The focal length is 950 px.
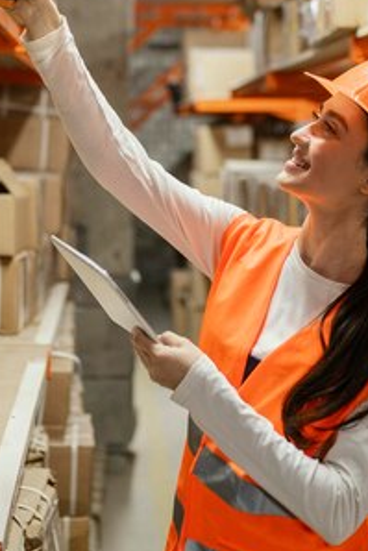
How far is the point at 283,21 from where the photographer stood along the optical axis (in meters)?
6.19

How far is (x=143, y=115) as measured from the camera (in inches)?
603

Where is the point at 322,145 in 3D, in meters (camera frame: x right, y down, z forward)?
(0.29, -0.27, 1.94)

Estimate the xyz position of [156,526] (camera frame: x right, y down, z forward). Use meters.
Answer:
(-0.16, 1.43, 5.57)

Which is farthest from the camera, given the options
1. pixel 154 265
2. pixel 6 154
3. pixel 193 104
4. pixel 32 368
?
pixel 154 265

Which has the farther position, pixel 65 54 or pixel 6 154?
pixel 6 154

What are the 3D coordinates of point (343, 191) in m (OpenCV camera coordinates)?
(0.33, -0.17, 1.93)

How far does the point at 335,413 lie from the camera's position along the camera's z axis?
183cm

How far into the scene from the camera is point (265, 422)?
172 centimetres

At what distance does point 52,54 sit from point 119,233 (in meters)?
4.78

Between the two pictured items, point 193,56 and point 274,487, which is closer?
point 274,487

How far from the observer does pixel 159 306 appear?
13.7 metres

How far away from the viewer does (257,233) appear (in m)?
2.22

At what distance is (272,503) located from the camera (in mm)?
1894

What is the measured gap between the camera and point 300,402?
185 centimetres

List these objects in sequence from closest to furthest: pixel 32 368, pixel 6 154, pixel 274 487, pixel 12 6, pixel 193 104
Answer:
pixel 274 487, pixel 12 6, pixel 32 368, pixel 6 154, pixel 193 104

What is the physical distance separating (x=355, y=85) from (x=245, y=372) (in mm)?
629

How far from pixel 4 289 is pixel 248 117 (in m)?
5.62

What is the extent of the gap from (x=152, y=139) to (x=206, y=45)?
22.3ft

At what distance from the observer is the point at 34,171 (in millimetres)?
4637

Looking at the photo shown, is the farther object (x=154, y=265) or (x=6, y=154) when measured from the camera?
(x=154, y=265)

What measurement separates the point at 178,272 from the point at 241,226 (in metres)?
7.10

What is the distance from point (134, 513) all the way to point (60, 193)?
209 cm
